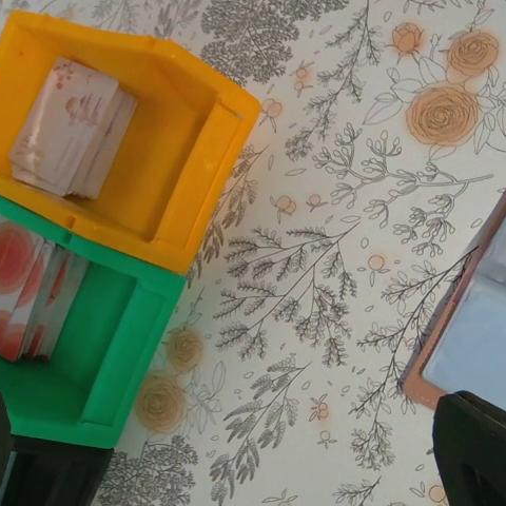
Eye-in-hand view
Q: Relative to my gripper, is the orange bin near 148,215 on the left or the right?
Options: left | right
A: left
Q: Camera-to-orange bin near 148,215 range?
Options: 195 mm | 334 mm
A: 334 mm
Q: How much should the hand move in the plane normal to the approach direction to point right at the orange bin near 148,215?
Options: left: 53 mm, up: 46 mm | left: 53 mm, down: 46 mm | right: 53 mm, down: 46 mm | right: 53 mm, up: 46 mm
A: left: 53 mm, down: 46 mm
